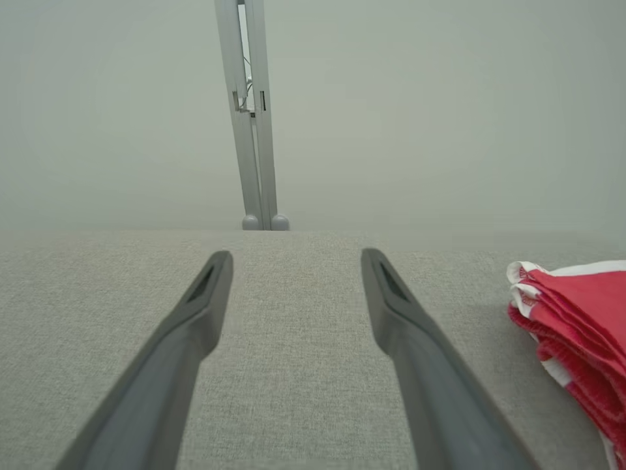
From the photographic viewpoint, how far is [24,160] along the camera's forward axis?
688mm

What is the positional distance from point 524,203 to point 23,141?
1110 mm

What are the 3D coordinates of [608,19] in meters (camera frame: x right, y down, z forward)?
(0.476, -0.347, 0.527)

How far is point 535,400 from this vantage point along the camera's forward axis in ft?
0.738

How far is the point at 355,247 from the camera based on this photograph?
1.286 feet

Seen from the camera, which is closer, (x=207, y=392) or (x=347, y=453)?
(x=347, y=453)

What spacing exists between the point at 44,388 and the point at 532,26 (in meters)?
0.787

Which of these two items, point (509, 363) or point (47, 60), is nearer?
point (509, 363)

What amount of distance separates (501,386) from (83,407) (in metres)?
0.291

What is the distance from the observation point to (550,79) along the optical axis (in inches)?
22.79

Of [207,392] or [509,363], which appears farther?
[509,363]

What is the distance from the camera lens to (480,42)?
0.553m

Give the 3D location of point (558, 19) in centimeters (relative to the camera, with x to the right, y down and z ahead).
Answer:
(39.6, -34.8, 53.2)

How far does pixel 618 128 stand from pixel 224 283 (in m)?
0.809

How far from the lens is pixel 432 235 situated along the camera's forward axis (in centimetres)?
41.9

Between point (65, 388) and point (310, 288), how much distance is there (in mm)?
213

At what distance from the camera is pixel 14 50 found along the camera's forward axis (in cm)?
56.8

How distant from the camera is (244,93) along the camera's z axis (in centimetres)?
60.5

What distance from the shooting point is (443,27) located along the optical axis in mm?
544

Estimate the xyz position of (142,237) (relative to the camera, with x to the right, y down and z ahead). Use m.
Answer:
(-0.228, 0.004, 0.411)

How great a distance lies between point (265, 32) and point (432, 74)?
0.993 feet

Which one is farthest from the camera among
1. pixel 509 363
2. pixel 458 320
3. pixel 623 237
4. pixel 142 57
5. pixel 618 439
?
pixel 623 237

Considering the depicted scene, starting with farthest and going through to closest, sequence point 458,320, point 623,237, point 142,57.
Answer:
1. point 623,237
2. point 142,57
3. point 458,320
